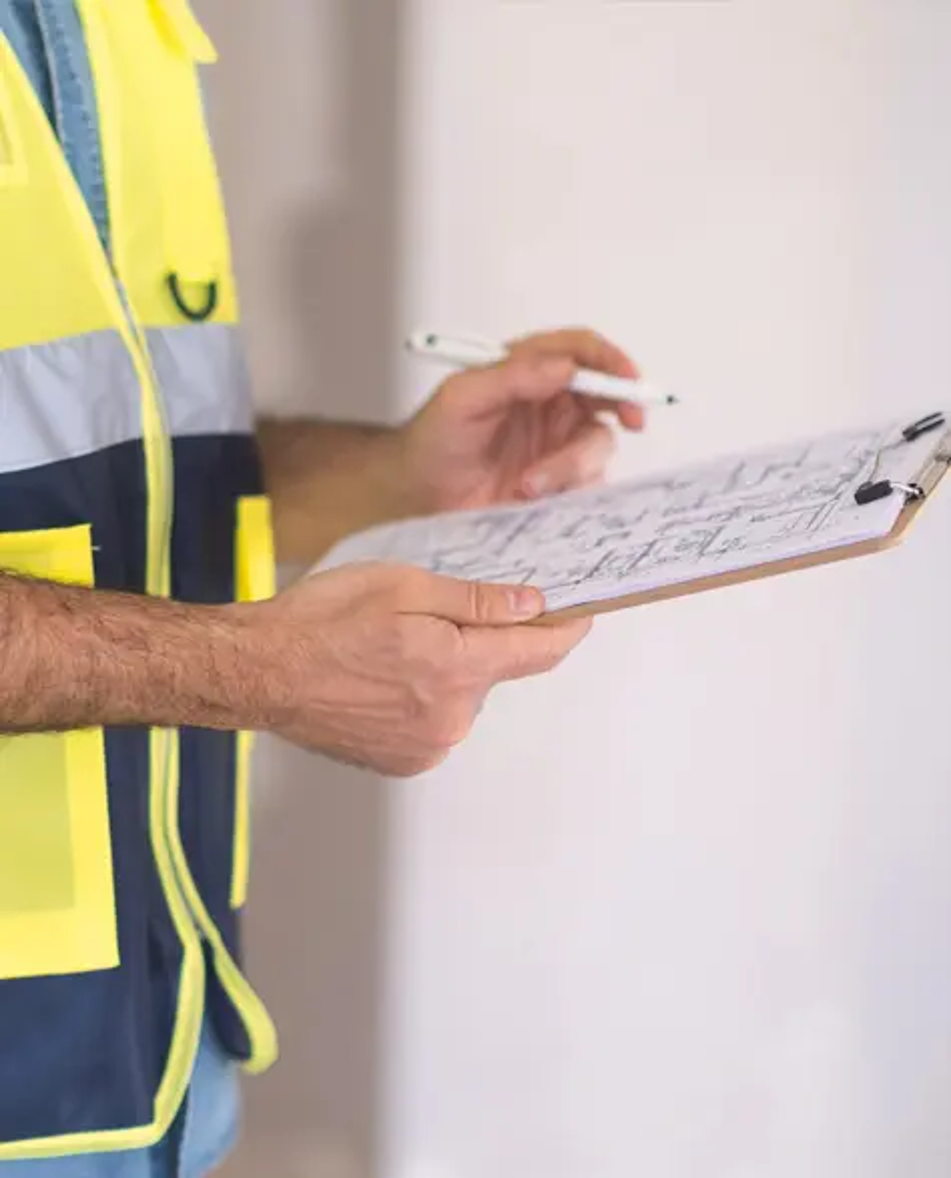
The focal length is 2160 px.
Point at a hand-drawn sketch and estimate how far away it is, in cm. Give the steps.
Location: (655, 526)
Endpoints: (330, 562), (915, 458)
Apparent size = sqrt((915 - 330)^2 + (562 - 458)^2) = 594 px
Real size ≈ 26.2 cm
Depth = focal length * real size / apparent size = 2160 * 26.2 / 594 = 95.3 cm
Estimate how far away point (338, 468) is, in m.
1.175
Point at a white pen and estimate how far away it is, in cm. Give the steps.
Location: (498, 354)
Endpoints: (408, 340), (679, 400)
Apparent size = sqrt((679 - 408)^2 + (400 - 340)^2) = 278 px
Real size ≈ 14.3 cm
Depth = focal length * real size / apparent size = 2160 * 14.3 / 278 = 111.1 cm
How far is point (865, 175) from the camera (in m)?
1.102
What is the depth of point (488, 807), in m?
1.224
